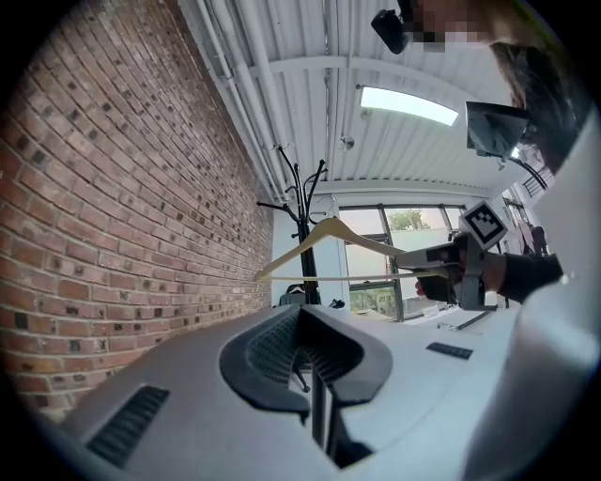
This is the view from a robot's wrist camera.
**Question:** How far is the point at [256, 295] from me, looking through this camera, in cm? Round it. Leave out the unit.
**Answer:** 156

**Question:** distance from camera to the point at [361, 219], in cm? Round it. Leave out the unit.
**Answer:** 257

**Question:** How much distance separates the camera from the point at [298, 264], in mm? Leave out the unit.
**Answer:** 2211

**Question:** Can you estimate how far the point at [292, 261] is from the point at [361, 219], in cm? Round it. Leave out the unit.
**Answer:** 152

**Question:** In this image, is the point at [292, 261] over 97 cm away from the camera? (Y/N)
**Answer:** Y

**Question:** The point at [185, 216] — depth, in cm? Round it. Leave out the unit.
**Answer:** 64

